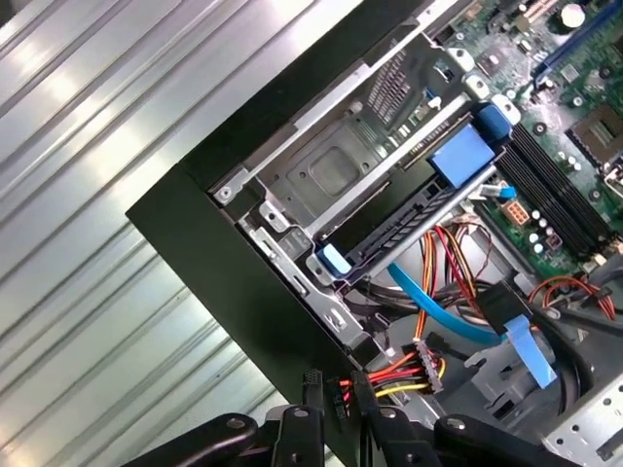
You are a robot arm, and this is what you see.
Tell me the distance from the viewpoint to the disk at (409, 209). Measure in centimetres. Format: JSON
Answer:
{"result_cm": 19.7}
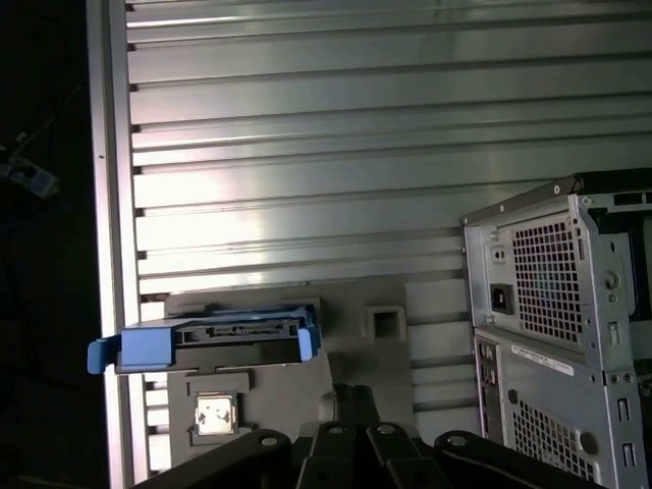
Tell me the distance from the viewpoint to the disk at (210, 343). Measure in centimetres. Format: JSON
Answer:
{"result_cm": 21.4}
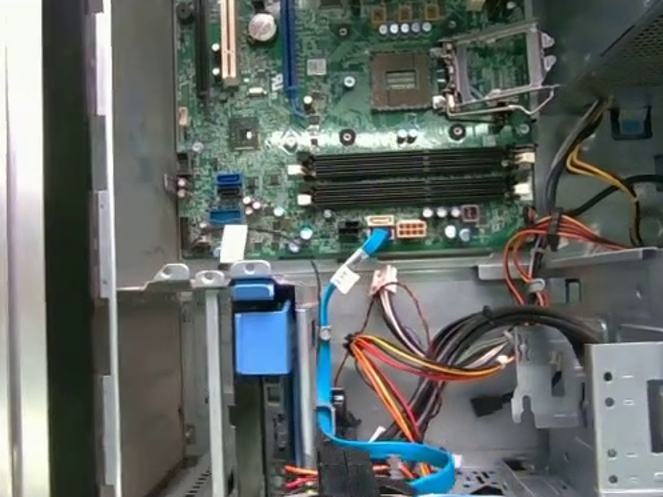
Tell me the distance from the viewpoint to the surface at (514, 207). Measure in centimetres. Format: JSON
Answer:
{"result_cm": 35.9}
